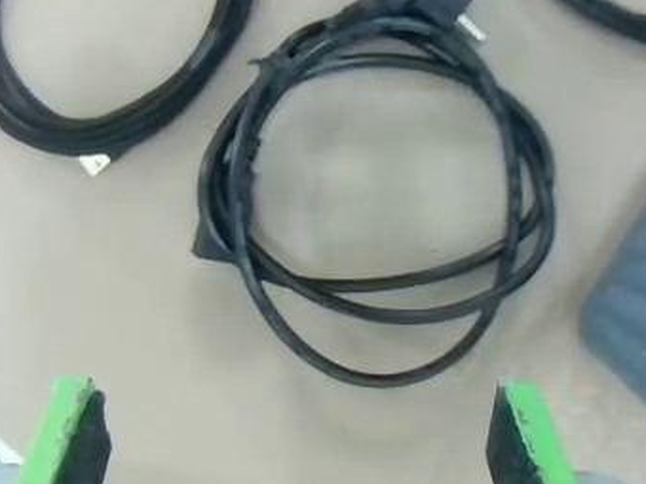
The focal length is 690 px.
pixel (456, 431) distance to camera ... 33 cm
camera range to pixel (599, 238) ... 32 cm
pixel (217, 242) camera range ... 30 cm
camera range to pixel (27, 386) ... 34 cm
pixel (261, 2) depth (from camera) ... 32 cm
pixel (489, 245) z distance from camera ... 32 cm
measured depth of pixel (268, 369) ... 33 cm
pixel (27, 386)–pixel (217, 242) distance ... 14 cm
